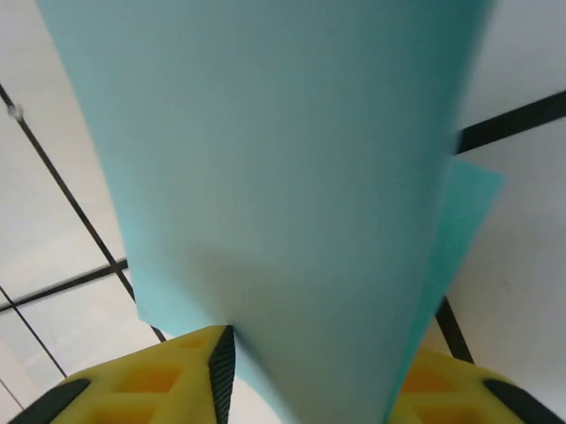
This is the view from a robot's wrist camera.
by how far is the paper seen at (274,140) above or below the gripper axis in the wrist cam image I'd say 2.1 inches up.
What depth does the camera see the paper seen at (274,140) at? 3.0 inches.
What's the lateral misalignment of the paper seen at (274,140) relative to the jaws? Probably 0.1 inches left.
